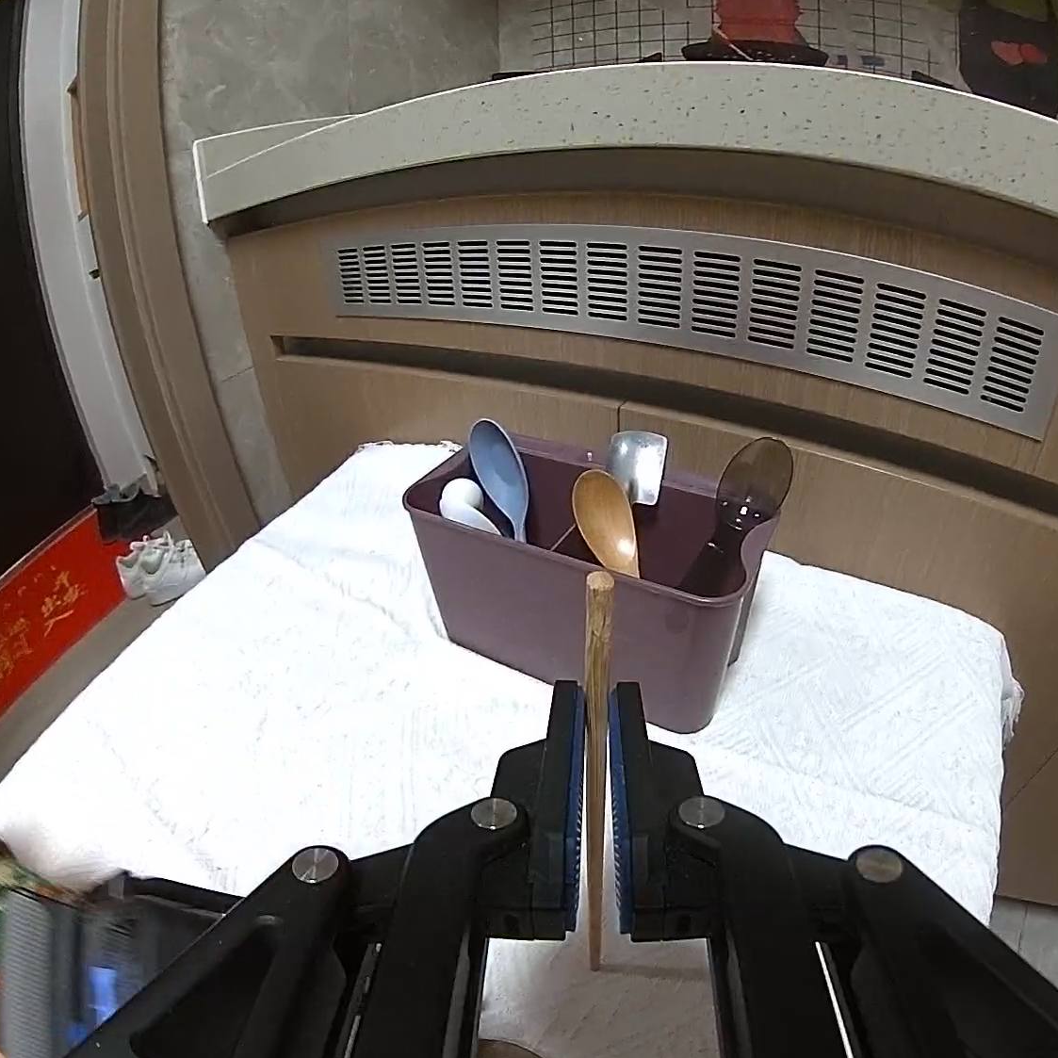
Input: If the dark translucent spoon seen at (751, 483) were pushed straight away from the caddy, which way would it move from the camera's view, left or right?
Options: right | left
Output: right
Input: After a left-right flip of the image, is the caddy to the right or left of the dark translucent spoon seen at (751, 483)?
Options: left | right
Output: right
